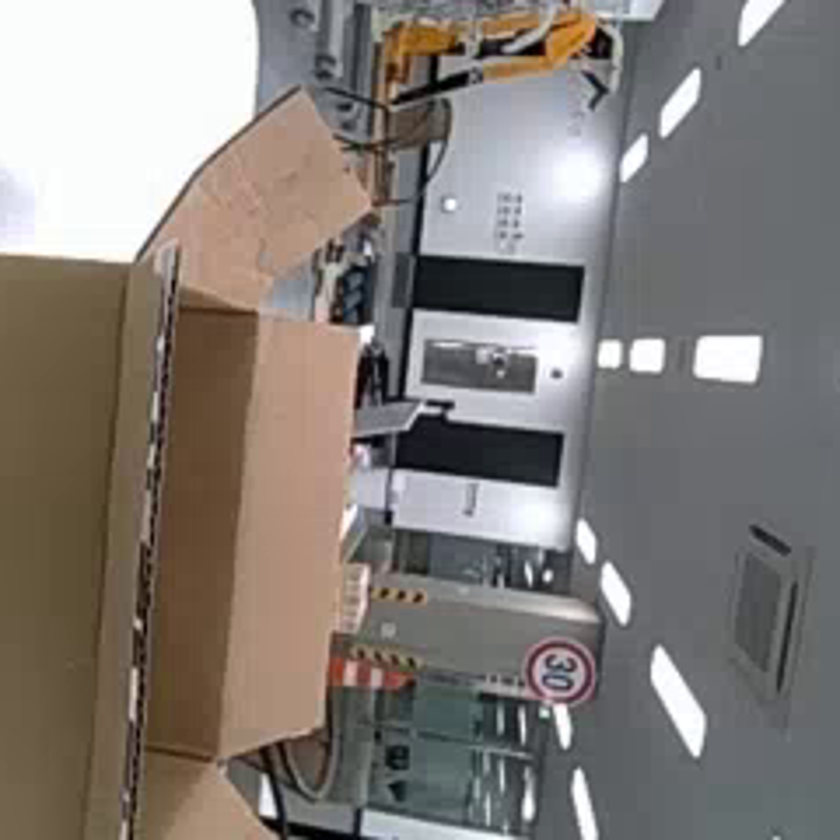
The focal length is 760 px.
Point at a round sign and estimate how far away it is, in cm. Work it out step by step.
Position in the image: (558, 659)
Opposite edges: (526, 672), (596, 672)
Size in pixels = 596 − 526 = 70 px
Real size ≈ 44.1 cm
Depth = focal length × real size / size in pixels = 760 × 44.1 / 70 = 478.8 cm
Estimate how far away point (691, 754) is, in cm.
498.5
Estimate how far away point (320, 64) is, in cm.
414.3
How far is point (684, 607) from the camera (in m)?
5.543
